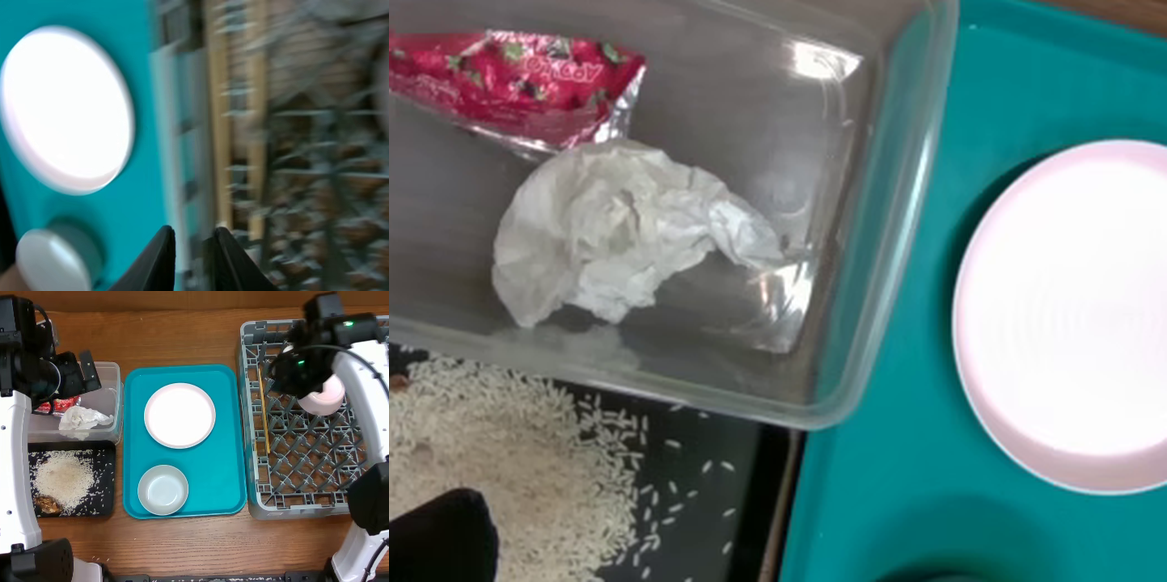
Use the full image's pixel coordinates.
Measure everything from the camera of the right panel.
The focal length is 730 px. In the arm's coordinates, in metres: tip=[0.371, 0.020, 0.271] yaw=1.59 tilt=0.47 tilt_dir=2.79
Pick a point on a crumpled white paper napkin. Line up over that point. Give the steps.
Crumpled white paper napkin: pixel (623, 227)
Going straight down, the gripper lands at: (742, 331)
Offset right in the picture ≈ -0.055 m
Offset up in the picture ≈ 0.050 m
Picture right, in the arm's axes = (cos(yaw), sin(yaw)) = (cos(1.59), sin(1.59)) = (-0.019, 1.000)
Picture up, in the arm's axes = (-sin(yaw), cos(yaw)) = (-1.000, -0.019)
Move = offset right × picture right + offset up × picture up = -0.055 × (-0.019, 1.000) + 0.050 × (-1.000, -0.019) = (-0.049, -0.056) m
New position = tip + move = (0.371, 0.020) + (-0.049, -0.056) = (0.322, -0.036) m
Length of the move = √((-0.049)² + (-0.056)²) = 0.074 m
Lined up before moving (within 0.02 m)? 0.074 ≥ 0.02, so no
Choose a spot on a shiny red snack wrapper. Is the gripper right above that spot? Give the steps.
Shiny red snack wrapper: pixel (472, 72)
Going straight down, the gripper lands at: (742, 331)
Offset right in the picture ≈ -0.119 m
Offset up in the picture ≈ 0.116 m
Picture right, in the arm's axes = (cos(yaw), sin(yaw)) = (cos(1.59), sin(1.59)) = (-0.019, 1.000)
Picture up, in the arm's axes = (-sin(yaw), cos(yaw)) = (-1.000, -0.019)
Move = offset right × picture right + offset up × picture up = -0.119 × (-0.019, 1.000) + 0.116 × (-1.000, -0.019) = (-0.114, -0.121) m
New position = tip + move = (0.371, 0.020) + (-0.114, -0.121) = (0.257, -0.101) m
Length of the move = √((-0.114)² + (-0.121)²) = 0.166 m
Lined up (within 0.02 m)? 0.166 ≥ 0.02, so no
